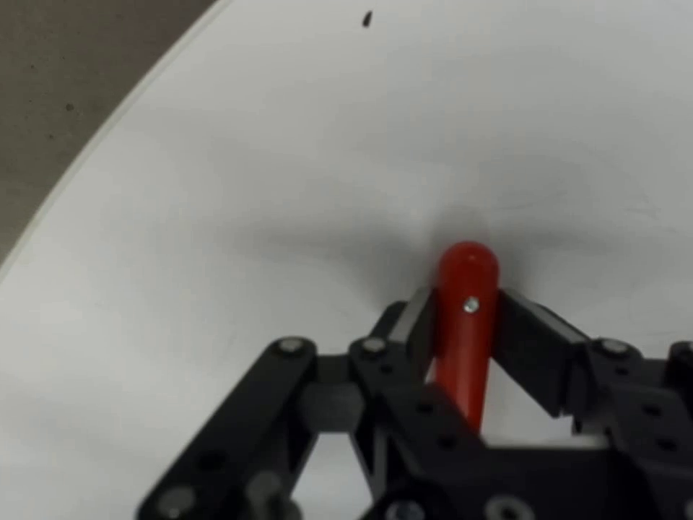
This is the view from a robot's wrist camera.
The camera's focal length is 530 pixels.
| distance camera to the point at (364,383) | 10.8 cm. |
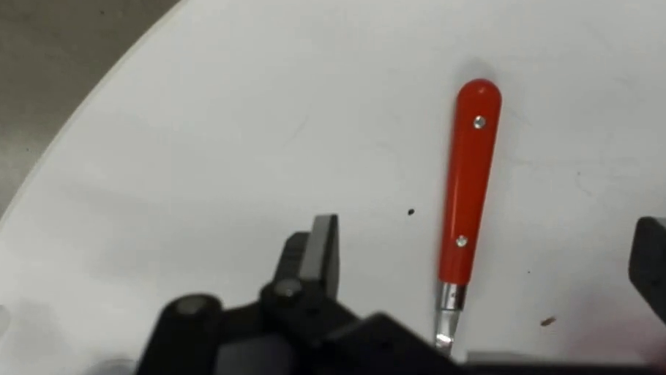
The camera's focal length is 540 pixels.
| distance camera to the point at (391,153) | 22.5 cm. |
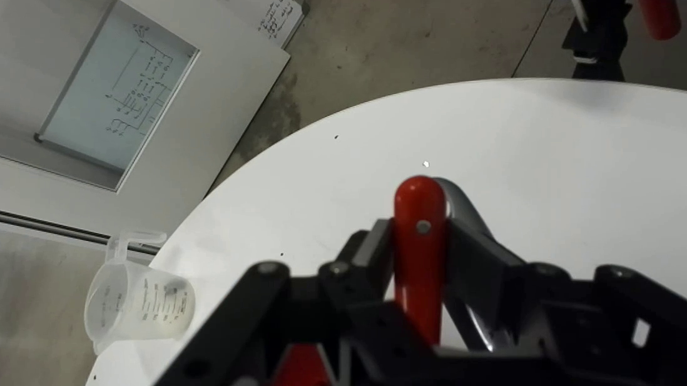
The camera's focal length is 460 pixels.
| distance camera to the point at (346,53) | 157.1 cm. |
